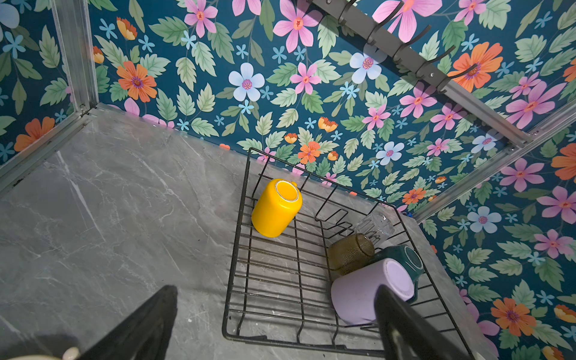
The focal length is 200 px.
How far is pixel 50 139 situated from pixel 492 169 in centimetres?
124.4

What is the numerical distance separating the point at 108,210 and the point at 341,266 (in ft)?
1.500

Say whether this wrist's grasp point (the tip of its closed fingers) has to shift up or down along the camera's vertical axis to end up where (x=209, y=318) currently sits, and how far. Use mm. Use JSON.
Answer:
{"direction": "down", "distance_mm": 149}

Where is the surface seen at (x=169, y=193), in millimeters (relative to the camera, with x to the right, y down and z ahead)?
(-224, 22, 420)

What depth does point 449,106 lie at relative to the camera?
57.1 cm

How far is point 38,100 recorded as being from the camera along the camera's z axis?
40.3 cm

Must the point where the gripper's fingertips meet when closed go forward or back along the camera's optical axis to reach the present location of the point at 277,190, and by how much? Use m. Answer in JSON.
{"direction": "forward", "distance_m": 0.289}

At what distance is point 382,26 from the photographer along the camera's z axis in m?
0.399

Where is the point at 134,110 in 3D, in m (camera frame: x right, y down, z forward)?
(-0.380, -0.180, 0.539)

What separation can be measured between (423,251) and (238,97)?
790 mm

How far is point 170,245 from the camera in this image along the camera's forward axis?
357 mm

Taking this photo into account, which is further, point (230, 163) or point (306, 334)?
point (230, 163)

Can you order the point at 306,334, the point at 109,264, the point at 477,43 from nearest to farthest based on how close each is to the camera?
the point at 109,264 → the point at 306,334 → the point at 477,43

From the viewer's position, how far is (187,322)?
300 millimetres

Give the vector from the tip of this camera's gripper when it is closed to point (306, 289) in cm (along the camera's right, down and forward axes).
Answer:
(6.3, 15.4, 31.6)

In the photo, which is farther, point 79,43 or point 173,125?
point 173,125

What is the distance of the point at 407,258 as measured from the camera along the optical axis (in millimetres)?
396

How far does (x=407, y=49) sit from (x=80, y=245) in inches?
27.36

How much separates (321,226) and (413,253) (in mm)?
209

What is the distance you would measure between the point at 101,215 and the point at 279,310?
34.8cm

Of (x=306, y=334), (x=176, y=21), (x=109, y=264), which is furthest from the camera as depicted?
(x=176, y=21)

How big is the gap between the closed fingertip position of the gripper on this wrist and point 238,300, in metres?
0.298

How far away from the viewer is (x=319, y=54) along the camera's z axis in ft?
1.550

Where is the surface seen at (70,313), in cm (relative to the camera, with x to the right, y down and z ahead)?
(-26.2, 15.6, 25.4)

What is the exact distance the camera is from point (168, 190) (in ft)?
1.393

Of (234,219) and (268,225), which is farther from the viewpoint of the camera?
(234,219)

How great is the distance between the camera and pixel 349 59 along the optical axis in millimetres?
483
